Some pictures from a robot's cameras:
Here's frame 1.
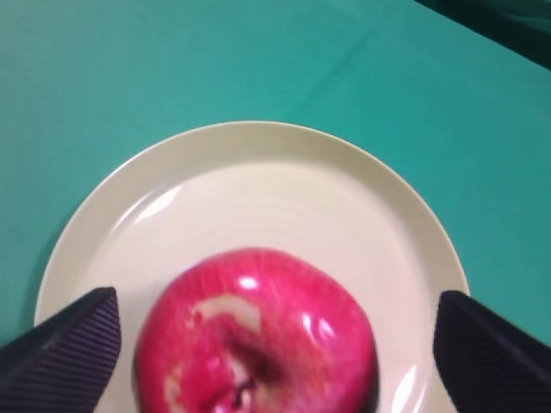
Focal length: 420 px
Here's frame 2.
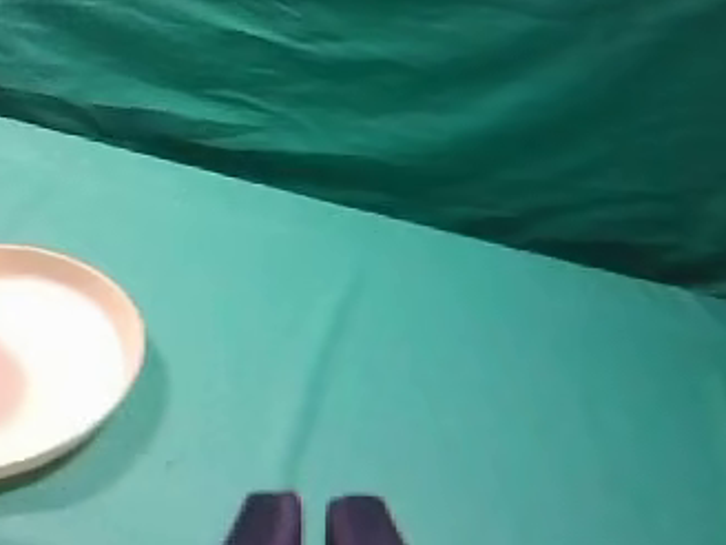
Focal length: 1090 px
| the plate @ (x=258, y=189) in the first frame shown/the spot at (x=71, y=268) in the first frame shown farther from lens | the plate @ (x=258, y=189) in the first frame shown |
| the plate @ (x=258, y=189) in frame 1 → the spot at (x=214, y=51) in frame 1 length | 11.2 centimetres |
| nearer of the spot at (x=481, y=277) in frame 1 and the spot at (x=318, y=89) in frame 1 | the spot at (x=481, y=277) in frame 1 |
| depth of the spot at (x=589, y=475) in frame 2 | 60.4 centimetres |
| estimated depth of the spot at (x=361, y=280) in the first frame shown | 20.7 centimetres |
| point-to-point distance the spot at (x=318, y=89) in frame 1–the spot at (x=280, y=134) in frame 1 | 6.0 centimetres |
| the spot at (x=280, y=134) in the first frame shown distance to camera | 23.0 centimetres |
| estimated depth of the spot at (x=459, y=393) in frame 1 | 10.8 centimetres |
